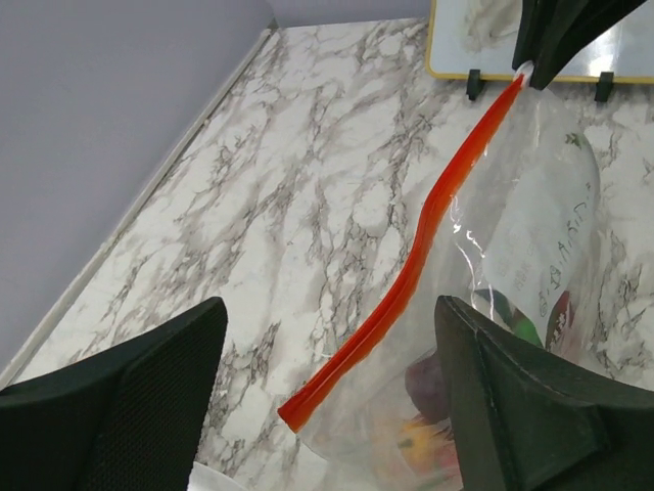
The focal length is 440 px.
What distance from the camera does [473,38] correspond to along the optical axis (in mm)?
546

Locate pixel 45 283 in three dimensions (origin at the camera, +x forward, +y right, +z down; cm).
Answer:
(63.3, -39.1, 5.4)

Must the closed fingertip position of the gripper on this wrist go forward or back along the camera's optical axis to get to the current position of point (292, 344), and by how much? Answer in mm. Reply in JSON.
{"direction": "forward", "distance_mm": 312}

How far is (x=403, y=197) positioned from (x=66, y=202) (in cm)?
47.1

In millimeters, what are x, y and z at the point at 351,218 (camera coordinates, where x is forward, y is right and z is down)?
(529, 29, -32)

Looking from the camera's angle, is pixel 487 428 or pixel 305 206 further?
pixel 305 206

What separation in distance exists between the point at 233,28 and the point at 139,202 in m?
0.380

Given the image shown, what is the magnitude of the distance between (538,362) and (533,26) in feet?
0.727

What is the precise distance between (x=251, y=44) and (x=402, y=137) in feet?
1.542

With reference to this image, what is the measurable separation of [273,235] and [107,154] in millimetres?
311

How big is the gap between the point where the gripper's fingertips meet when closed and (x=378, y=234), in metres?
0.357

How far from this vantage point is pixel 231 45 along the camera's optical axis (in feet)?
2.766

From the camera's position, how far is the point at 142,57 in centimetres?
69.8

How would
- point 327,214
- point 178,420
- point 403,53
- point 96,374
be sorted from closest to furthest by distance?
point 96,374
point 178,420
point 327,214
point 403,53

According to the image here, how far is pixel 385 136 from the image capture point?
0.588m

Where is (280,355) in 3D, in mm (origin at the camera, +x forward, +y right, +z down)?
(458, -47, 113)

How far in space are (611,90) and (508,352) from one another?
534 millimetres

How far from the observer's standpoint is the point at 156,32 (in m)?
0.710

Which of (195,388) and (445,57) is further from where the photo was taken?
(445,57)

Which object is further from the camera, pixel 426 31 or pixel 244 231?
pixel 426 31

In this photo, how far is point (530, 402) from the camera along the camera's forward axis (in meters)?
0.072

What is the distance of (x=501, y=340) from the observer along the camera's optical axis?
100mm

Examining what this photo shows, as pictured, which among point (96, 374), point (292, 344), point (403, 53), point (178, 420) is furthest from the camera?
point (403, 53)

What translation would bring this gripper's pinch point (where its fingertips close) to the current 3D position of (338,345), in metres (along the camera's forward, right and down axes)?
(0.292, 0.011, 0.079)

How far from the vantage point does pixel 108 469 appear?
0.078m

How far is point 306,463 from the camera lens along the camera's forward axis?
387 millimetres

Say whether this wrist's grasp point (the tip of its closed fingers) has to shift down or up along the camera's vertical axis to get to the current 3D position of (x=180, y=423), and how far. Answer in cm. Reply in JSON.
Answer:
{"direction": "down", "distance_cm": 2.3}
